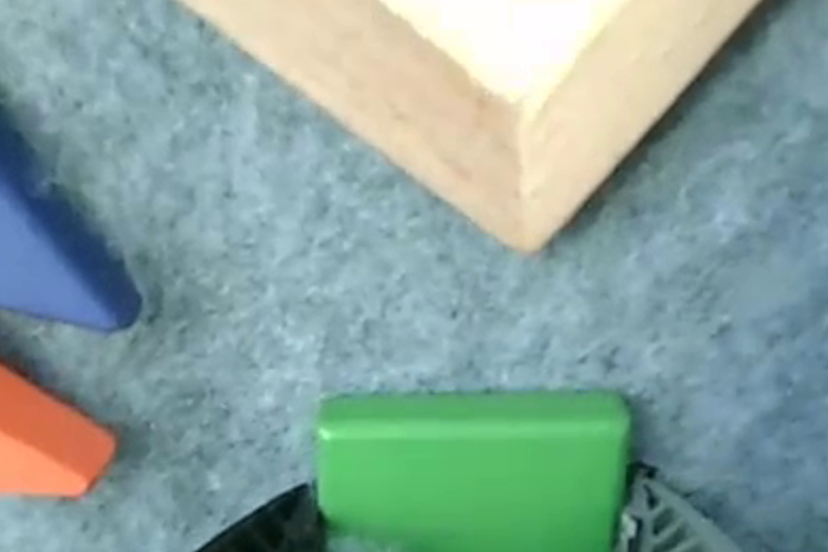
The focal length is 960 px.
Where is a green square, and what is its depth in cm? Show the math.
Position in the image: (470, 506)
Endpoints: (330, 526), (614, 526)
Size in the image = 614 - 330 = 284 px
Real size: about 3.3 cm
Distance = focal length * real size / size in the image = 960 * 3.3 / 284 = 11.2 cm
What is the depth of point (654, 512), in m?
0.11
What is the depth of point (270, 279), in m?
0.10
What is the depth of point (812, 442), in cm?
11.5
